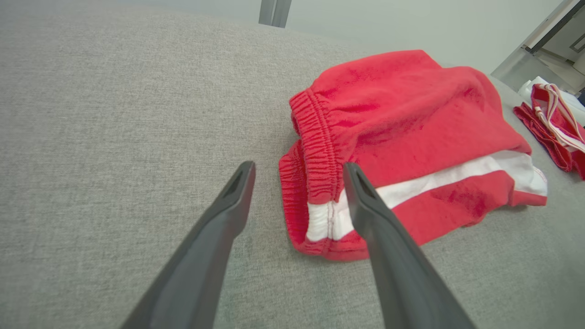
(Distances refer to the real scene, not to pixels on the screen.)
line length pixel [253, 255] to pixel [339, 222] ... 56mm
Distance (pixel [418, 139], pixel [343, 13]) ... 622mm
nearest pick (pixel [385, 85], pixel [253, 255]) ... pixel [253, 255]
pixel [208, 73] farther than pixel [339, 222] by ... 95mm
measured depth of pixel [52, 173] ... 128mm
viewer distance to pixel [418, 139] ... 155mm
